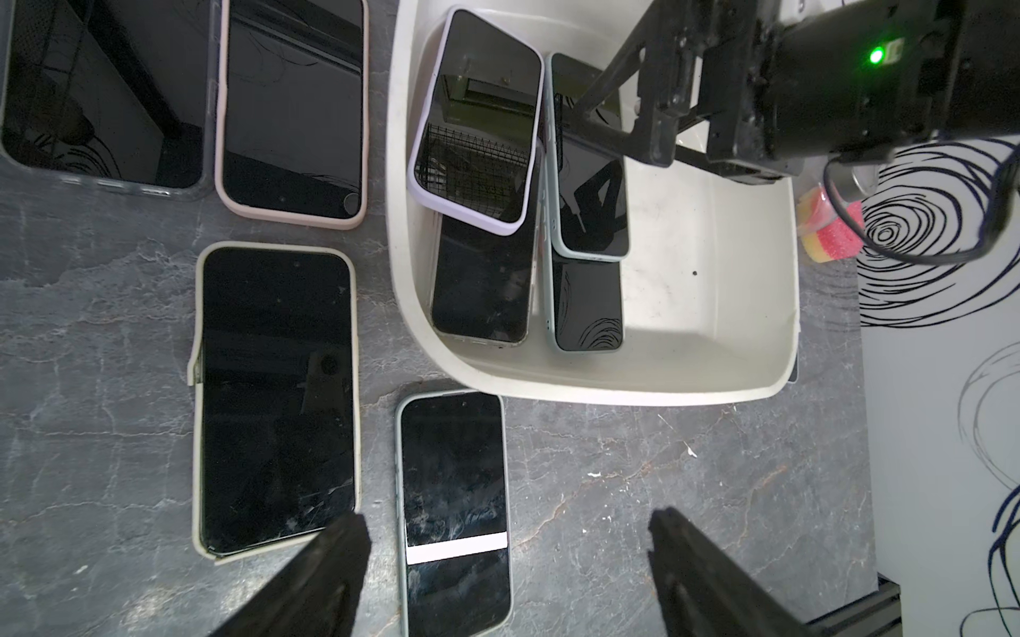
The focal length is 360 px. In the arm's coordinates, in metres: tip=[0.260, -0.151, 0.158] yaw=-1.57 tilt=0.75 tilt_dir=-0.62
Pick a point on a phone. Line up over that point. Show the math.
Phone: at (451, 436)
Going straight down, the gripper lands at: (395, 434)
Error right in the picture ≈ 0.037 m
Error up in the picture ≈ -0.004 m
Picture right, in the arm's axes = (cos(yaw), sin(yaw)) = (cos(-1.57), sin(-1.57)) = (0.001, -1.000)
Picture up, in the arm's axes = (-sin(yaw), cos(yaw)) = (1.000, 0.001)
Move = error right * picture right + error up * picture up = 0.037 * (0.001, -1.000) + (-0.004) * (1.000, 0.001) = (-0.004, -0.037) m
New position = tip + move = (0.260, -0.151) + (-0.004, -0.037) = (0.256, -0.188) m
Length of the move = sqrt((-0.004)^2 + (-0.037)^2) = 0.037 m
Lined up to begin with (within 0.02 m)? 0.037 >= 0.02, so no
